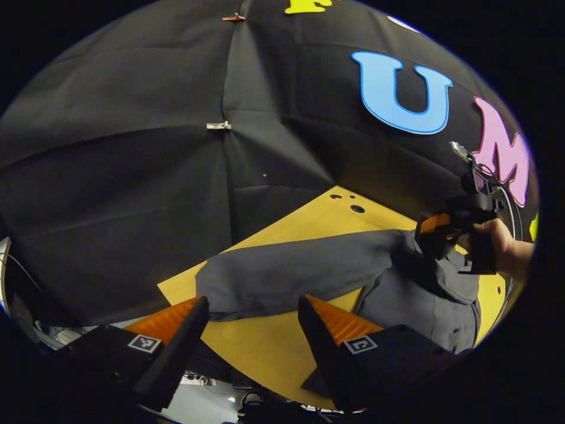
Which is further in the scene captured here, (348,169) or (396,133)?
(348,169)

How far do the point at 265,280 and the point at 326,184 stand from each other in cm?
58.6

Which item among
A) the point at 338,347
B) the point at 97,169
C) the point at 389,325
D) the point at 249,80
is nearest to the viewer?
the point at 338,347

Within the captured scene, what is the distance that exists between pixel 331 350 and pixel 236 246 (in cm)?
36.3

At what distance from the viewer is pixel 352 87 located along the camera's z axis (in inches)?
17.93

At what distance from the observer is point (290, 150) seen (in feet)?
2.376

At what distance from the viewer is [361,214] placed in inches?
24.02

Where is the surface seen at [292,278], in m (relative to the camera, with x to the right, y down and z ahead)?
(0.020, 0.136, 0.324)

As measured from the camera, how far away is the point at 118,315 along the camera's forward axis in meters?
0.513

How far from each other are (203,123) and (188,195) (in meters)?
0.306

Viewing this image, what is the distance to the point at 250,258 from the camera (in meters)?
0.353

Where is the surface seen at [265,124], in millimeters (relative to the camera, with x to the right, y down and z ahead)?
(-58, -394, 673)

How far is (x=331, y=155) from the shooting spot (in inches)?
27.23

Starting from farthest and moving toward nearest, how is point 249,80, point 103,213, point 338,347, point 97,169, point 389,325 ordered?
1. point 249,80
2. point 103,213
3. point 97,169
4. point 389,325
5. point 338,347

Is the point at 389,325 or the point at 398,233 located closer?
the point at 389,325

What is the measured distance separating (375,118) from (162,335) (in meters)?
0.697

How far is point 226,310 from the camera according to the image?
23.1 cm

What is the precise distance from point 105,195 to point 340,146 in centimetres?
83.7

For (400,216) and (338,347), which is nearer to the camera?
(338,347)

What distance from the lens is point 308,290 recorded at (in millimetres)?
303

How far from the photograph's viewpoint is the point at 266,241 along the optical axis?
444 millimetres

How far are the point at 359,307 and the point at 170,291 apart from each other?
1.086ft

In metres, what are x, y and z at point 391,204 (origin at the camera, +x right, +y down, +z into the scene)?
(0.425, -0.037, 0.643)
